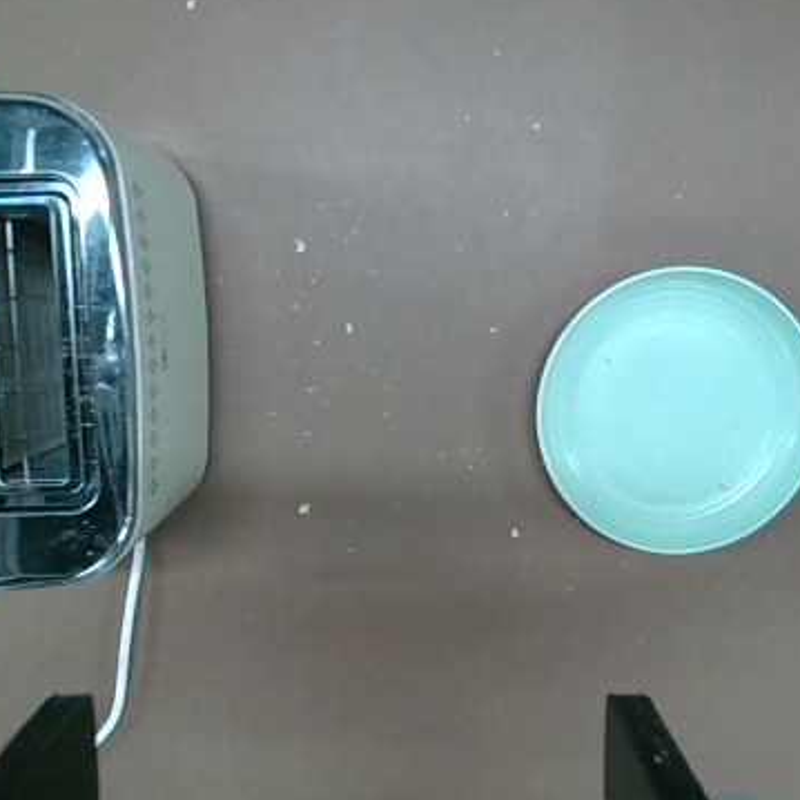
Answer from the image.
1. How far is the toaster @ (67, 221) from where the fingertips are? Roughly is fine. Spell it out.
thirty-three centimetres
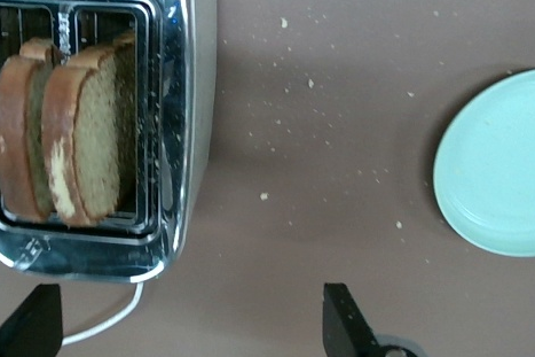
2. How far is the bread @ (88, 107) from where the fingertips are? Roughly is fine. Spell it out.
thirteen centimetres
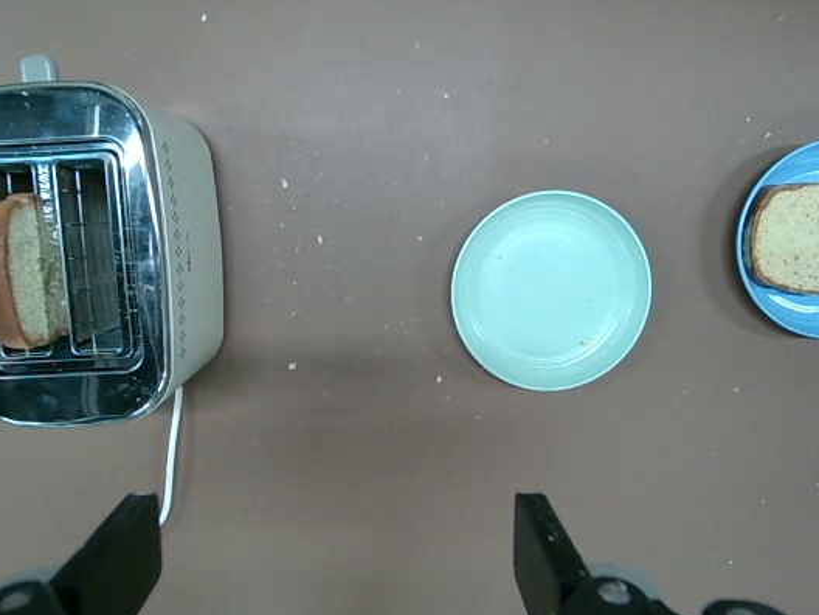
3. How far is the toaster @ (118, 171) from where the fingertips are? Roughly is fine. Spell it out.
thirty-three centimetres
